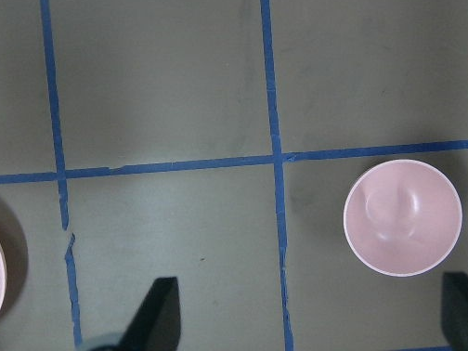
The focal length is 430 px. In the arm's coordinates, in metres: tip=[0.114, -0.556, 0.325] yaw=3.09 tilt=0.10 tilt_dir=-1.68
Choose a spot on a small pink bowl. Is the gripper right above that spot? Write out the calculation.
Small pink bowl: at (402, 209)
Going straight down, the gripper lands at: (287, 180)
Error right in the picture ≈ 0.127 m
Error up in the picture ≈ -0.034 m
Picture right, in the arm's axes = (cos(yaw), sin(yaw)) = (cos(3.09), sin(3.09)) = (-0.999, 0.052)
Picture up, in the arm's axes = (-sin(yaw), cos(yaw)) = (-0.052, -0.999)
Move = error right × picture right + error up × picture up = 0.127 × (-0.999, 0.052) + (-0.034) × (-0.052, -0.999) = (-0.125, 0.041) m
Target = tip + move = (0.114, -0.556) + (-0.125, 0.041) = (-0.011, -0.515) m
Distance to move = √((-0.125)² + 0.041²) = 0.132 m
Lined up (within 0.02 m)? 0.132 ≥ 0.02, so no
